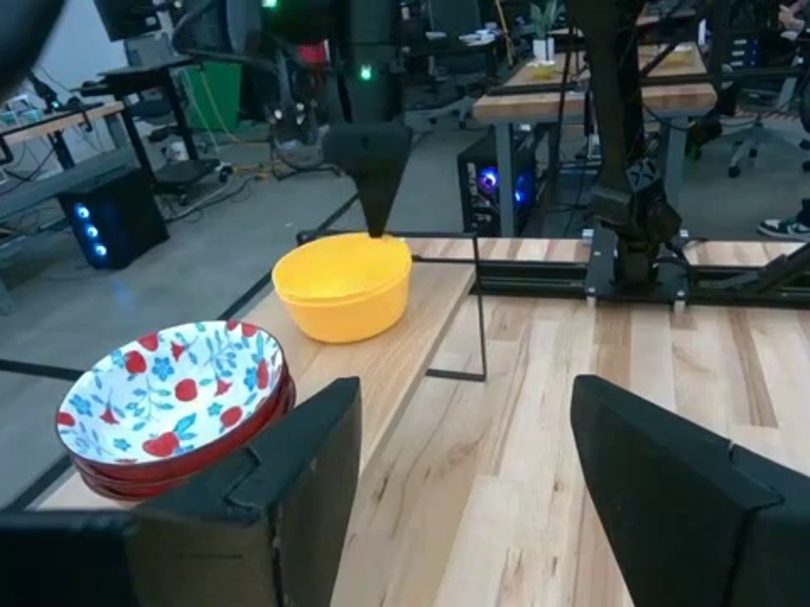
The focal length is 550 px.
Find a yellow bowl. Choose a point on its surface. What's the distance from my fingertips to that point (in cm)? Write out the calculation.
Where the fingertips would meet: at (472, 404), depth ≈ 11.0 cm
Yellow bowl: at (341, 279), depth ≈ 48.7 cm
Forward = object depth - fingertip depth = 48.7 - 11.0 = 37.7 cm
Right of the fingertips ≈ -8.1 cm
Down from the fingertips ≈ -4.5 cm
Distance = √(forward² + right² + down²) = √(37.7² + (-8.1)² + (-4.5)²) = 38.8 cm
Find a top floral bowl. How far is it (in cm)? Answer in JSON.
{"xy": [154, 407], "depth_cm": 33.8}
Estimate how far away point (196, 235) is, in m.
3.526
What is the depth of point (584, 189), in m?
3.012
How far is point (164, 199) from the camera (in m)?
3.895
